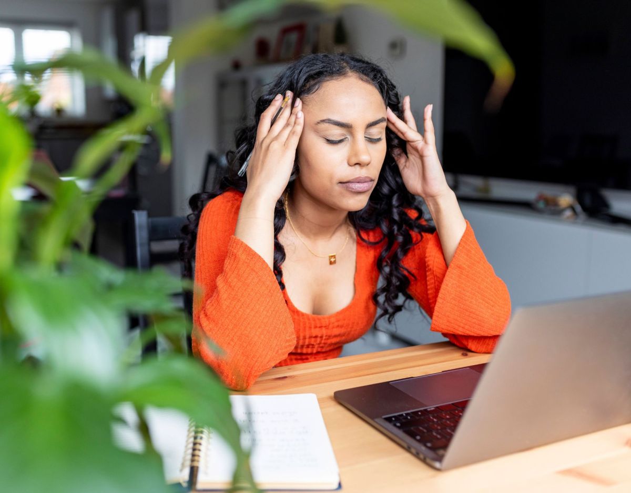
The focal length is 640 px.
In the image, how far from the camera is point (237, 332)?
1.03 metres

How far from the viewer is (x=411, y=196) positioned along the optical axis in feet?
4.91

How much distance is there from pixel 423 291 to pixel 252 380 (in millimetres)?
566

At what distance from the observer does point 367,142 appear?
4.08 ft

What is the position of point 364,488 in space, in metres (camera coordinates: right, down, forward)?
(0.05, 0.24, 0.65)

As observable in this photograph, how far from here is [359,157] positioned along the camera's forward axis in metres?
1.21

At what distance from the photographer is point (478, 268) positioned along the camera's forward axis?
125 centimetres

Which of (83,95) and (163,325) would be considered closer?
(163,325)

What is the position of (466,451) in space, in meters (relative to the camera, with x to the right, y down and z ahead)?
(0.16, 0.22, 0.68)

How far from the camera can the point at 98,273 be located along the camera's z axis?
0.31 metres

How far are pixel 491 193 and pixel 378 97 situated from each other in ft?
6.18

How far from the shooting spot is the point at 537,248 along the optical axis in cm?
235

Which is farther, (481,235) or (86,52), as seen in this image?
(481,235)

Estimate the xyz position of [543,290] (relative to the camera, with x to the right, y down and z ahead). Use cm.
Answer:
(83, 16, 232)

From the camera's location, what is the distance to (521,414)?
689mm

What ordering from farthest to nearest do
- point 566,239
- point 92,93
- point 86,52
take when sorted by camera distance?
point 92,93 > point 566,239 > point 86,52

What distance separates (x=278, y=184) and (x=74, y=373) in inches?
37.6

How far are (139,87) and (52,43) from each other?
9364mm

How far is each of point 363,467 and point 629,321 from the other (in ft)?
1.08

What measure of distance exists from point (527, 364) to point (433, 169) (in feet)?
2.55

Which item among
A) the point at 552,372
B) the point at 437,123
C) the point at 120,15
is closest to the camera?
the point at 552,372

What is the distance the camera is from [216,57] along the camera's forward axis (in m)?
0.28

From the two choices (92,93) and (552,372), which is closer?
(552,372)
